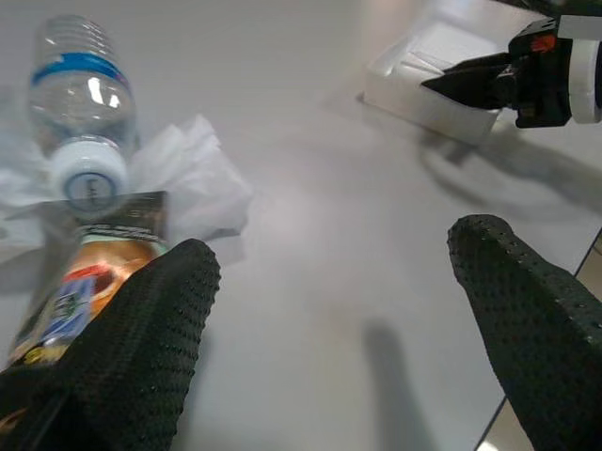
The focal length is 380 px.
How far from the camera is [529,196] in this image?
0.815 ft

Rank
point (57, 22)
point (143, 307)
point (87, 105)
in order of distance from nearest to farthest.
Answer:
point (143, 307), point (87, 105), point (57, 22)

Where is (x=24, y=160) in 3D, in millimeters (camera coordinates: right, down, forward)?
(-111, -27, 151)

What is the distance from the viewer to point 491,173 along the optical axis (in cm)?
25.9

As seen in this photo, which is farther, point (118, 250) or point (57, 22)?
point (57, 22)

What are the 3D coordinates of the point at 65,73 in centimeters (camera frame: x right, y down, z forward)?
(-11.6, -7.6, 18.6)

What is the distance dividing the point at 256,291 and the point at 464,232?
0.101 metres

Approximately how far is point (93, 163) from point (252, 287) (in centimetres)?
8.4

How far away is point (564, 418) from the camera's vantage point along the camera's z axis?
0.061 meters

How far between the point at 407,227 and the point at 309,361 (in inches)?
3.81

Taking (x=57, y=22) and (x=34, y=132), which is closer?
(x=34, y=132)

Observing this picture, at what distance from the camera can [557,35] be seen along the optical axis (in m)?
0.200

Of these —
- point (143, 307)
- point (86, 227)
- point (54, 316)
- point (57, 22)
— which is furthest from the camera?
point (57, 22)

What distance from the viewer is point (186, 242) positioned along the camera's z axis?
93mm

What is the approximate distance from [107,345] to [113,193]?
12.1cm

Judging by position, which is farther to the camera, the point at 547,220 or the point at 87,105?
the point at 547,220

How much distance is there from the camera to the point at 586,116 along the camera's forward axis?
0.208 metres

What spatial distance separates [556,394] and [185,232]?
14.9 cm

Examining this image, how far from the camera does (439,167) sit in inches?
10.06

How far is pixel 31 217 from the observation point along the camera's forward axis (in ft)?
0.508

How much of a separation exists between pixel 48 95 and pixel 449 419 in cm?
23.1

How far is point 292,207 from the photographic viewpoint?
0.209 metres

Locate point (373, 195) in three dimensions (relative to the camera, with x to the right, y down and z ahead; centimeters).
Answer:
(4.1, -1.9, 22.6)
